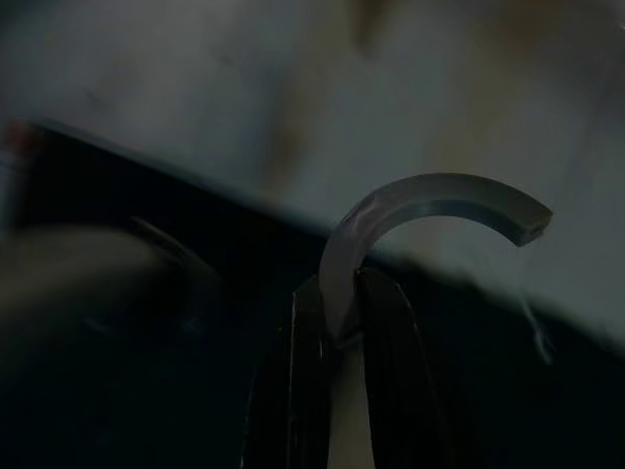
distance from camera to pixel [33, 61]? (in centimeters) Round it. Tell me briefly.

In this image, the depth of pixel [33, 61] is roughly 82 cm.

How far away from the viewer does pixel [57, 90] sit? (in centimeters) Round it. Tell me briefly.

Pixel [57, 90] is at a depth of 81 cm.

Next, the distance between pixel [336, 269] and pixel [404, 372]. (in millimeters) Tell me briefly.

The straight-line distance between pixel [336, 269] and pixel [404, 372] is 33 mm.

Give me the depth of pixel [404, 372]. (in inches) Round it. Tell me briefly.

The estimated depth of pixel [404, 372] from the camera is 3 in.

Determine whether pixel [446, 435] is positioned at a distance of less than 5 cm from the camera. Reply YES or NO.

NO

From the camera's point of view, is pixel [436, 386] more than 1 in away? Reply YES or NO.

YES

